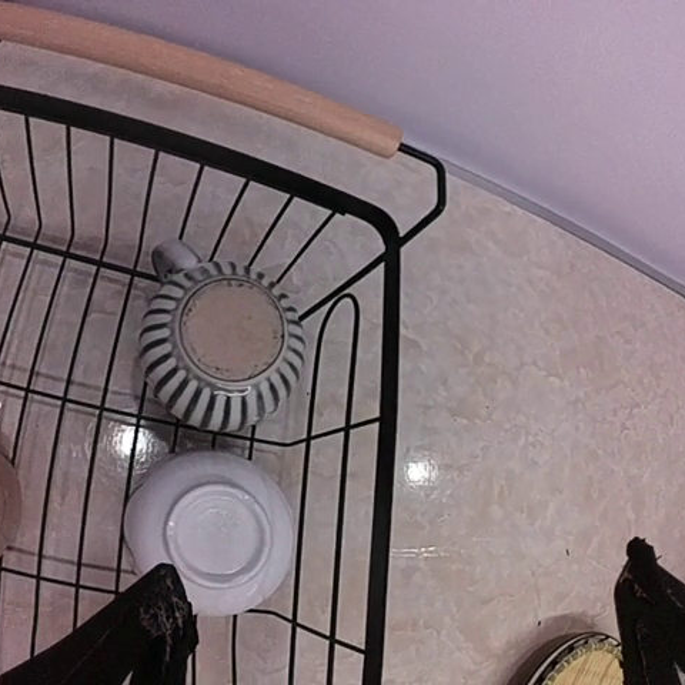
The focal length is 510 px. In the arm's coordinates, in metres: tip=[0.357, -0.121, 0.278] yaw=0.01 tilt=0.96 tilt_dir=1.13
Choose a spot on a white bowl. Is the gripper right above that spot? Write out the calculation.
White bowl: at (207, 513)
Where the gripper would land: (212, 550)
Gap right in the image ≈ -0.004 m
Gap up in the image ≈ 0.020 m
Image right, in the arm's axes = (cos(yaw), sin(yaw)) = (cos(0.01), sin(0.01)) = (1.000, 0.010)
Image up, in the arm's axes = (-sin(yaw), cos(yaw)) = (-0.010, 1.000)
Move = gap right * image right + gap up * image up = -0.004 * (1.000, 0.010) + 0.020 * (-0.010, 1.000) = (-0.004, 0.020) m
Goal = tip + move = (0.357, -0.121) + (-0.004, 0.020) = (0.353, -0.101) m
Length of the move = sqrt((-0.004)^2 + 0.020^2) = 0.02040 m
Lined up (within 0.02 m)? 0.02040 >= 0.02, so no
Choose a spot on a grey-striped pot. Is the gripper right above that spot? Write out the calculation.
Grey-striped pot: at (223, 343)
Where the gripper would land: (212, 550)
Gap right in the image ≈ -0.008 m (measured in the arm's xy plane; from this camera angle, the point appears right of the landing spot)
Gap up in the image ≈ 0.109 m
Image right, in the arm's axes = (cos(yaw), sin(yaw)) = (cos(0.01), sin(0.01)) = (1.000, 0.010)
Image up, in the arm's axes = (-sin(yaw), cos(yaw)) = (-0.010, 1.000)
Move = gap right * image right + gap up * image up = -0.008 * (1.000, 0.010) + 0.109 * (-0.010, 1.000) = (-0.009, 0.109) m
Goal = tip + move = (0.357, -0.121) + (-0.009, 0.109) = (0.348, -0.012) m
Length of the move = sqrt((-0.009)^2 + 0.109^2) = 0.109 m
Lined up (within 0.02 m)? 0.109 >= 0.02, so no
